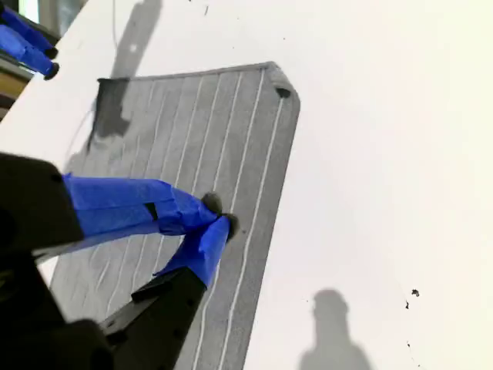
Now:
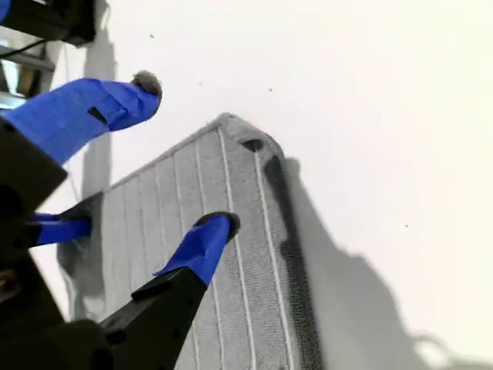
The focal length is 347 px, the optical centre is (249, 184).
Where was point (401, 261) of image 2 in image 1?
[320, 159]
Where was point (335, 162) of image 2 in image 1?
[306, 97]
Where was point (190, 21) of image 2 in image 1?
out of view
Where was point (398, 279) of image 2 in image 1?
[315, 168]
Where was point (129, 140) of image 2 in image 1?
[165, 46]
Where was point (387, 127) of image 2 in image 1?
[341, 84]
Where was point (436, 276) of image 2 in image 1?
[334, 168]
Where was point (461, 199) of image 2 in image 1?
[360, 130]
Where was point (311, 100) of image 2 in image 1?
[306, 56]
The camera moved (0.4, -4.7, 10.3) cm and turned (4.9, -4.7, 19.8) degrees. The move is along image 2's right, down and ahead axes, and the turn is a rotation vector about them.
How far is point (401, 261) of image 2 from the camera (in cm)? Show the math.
Same point in image 1: (320, 159)
Lens distortion: small
With the camera's turn undone = (320, 159) rotated by (-4.9, 4.7, -19.8) degrees = (341, 160)
Parallax in y = 160 - 261 = -101 px
Pixels from centre = 160 - 184 = -24 px
Depth = (focal length * move down - pixels from centre * move ahead) / parallax = (347 * (-4.7) - (-24) * 10.3) / (-101) = (-1630.9 - (-247.2)) / (-101) = -1383.7 / (-101) = 13.7 cm
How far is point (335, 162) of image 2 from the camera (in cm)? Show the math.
Same point in image 1: (306, 97)
Lens distortion: small
With the camera's turn undone = (306, 97) rotated by (-4.9, 4.7, -19.8) degrees = (306, 108)
Parallax in y = 108 - 162 = -54 px
Pixels from centre = 108 - 184 = -76 px
Depth = (focal length * move down - pixels from centre * move ahead) / parallax = (347 * (-4.7) - (-76) * 10.3) / (-54) = (-1630.9 - (-782.8)) / (-54) = -848.1 / (-54) = 15.7 cm
